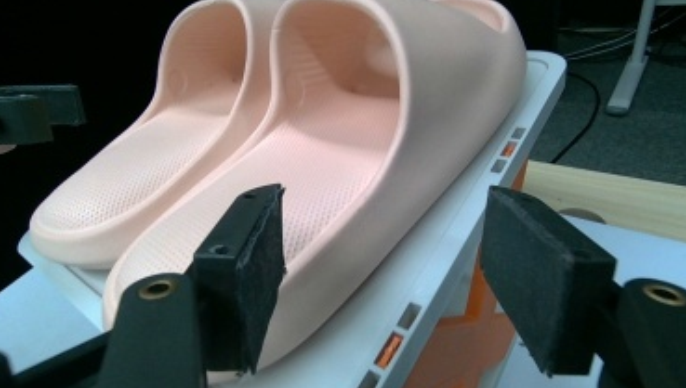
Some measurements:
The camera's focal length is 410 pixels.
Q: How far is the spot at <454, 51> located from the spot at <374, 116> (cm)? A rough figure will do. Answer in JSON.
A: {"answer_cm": 5}
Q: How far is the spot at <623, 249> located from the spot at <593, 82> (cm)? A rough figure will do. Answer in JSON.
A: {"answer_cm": 163}
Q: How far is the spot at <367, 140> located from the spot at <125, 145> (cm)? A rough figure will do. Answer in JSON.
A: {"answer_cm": 14}
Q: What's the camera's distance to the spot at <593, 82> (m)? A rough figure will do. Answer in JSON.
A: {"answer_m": 1.64}
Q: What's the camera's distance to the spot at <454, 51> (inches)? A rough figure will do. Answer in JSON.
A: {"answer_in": 7}
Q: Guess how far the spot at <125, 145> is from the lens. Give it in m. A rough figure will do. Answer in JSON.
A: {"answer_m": 0.23}
